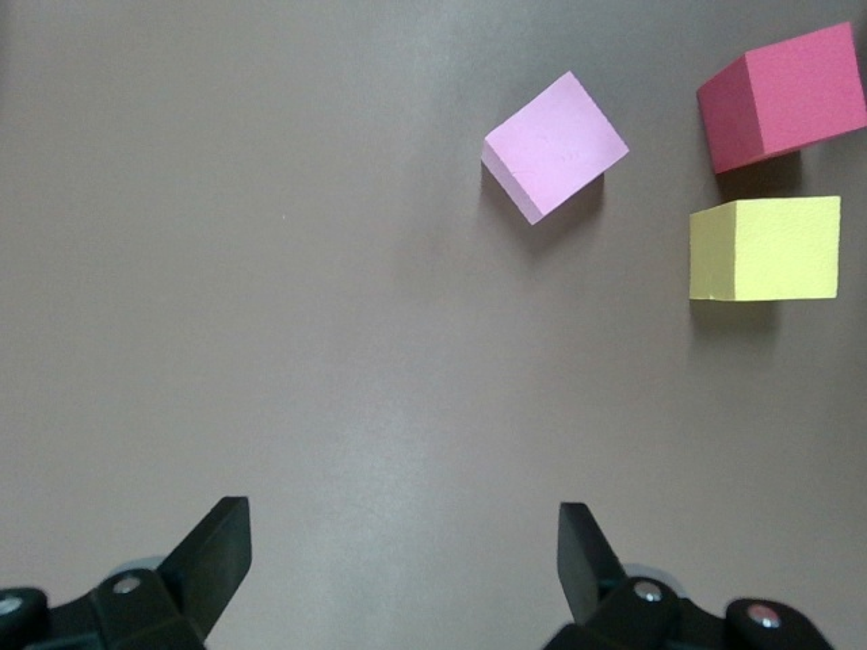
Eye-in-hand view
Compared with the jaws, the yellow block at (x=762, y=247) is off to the right.
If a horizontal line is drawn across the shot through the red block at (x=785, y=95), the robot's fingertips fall below it.
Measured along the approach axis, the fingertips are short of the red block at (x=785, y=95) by 15.5 cm.
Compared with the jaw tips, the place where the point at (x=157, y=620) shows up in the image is lower.
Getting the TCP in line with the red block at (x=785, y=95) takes 21.2 cm to the right and 18.6 cm up.
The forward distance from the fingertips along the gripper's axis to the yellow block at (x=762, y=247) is 15.2 cm.
